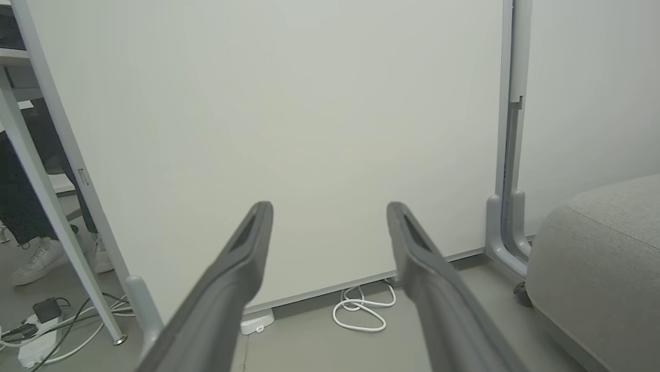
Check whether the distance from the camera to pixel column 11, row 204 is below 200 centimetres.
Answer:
Yep.
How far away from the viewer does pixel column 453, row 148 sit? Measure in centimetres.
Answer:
Approximately 75.7 centimetres.
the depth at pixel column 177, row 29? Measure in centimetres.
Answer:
Approximately 57.2 centimetres.
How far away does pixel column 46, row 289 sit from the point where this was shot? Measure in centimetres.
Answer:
Approximately 122.3 centimetres.
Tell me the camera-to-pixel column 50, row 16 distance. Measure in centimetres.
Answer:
Approximately 52.9 centimetres.
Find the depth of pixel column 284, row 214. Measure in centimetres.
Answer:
Approximately 73.0 centimetres.
